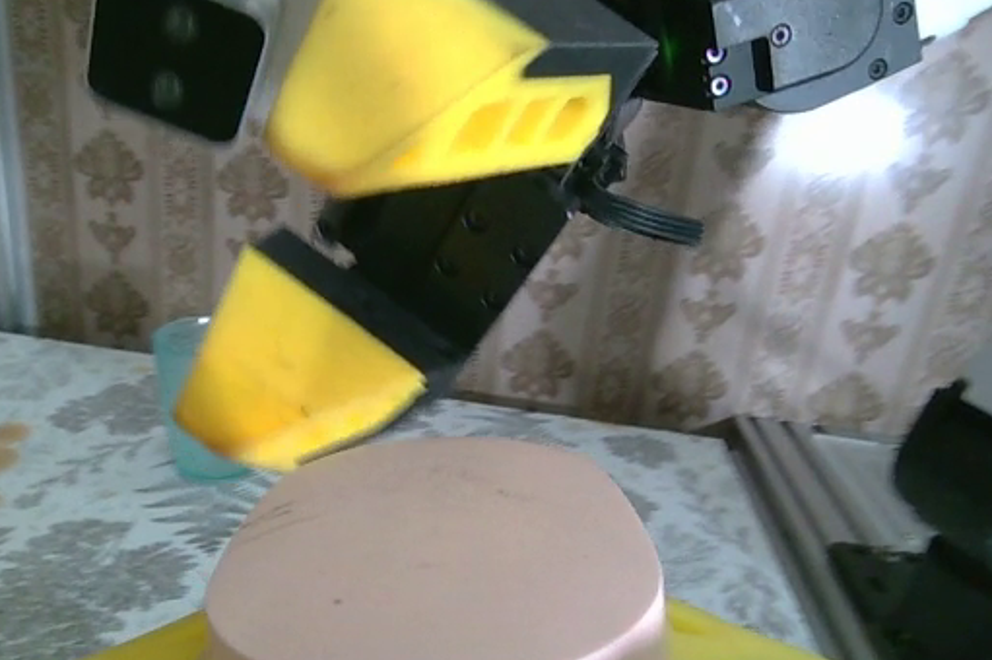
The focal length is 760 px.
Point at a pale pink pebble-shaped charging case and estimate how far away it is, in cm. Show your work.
Pixel: (435, 610)
Edge pixels: (210, 631), (664, 631)
Apparent size = 664 − 210 = 454 px
Physical size ≈ 3.4 cm
Depth = focal length × physical size ÷ apparent size = 760 × 3.4 ÷ 454 = 5.7 cm
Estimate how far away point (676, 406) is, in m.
0.710
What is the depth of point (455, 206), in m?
0.188
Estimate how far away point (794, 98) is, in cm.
23.2
